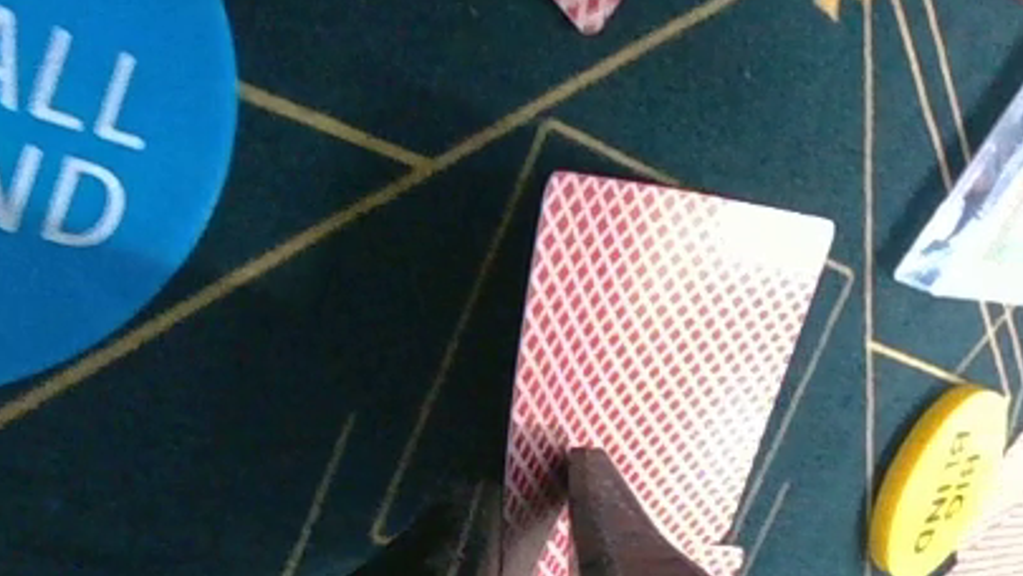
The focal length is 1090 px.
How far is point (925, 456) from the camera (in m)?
0.24
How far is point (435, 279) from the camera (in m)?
0.13
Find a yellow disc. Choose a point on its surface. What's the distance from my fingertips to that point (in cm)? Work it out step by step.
Where the fingertips would meet: pixel (527, 460), depth ≈ 14.9 cm
Yellow disc: pixel (935, 486), depth ≈ 25.1 cm
Forward = object depth − fingertip depth = 25.1 − 14.9 = 10.2 cm
Right of the fingertips ≈ 9.3 cm
Down from the fingertips ≈ 1.8 cm
Total distance = √(forward² + right² + down²) = √(10.2² + 9.3² + 1.8²) = 13.9 cm
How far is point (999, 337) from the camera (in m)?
0.26
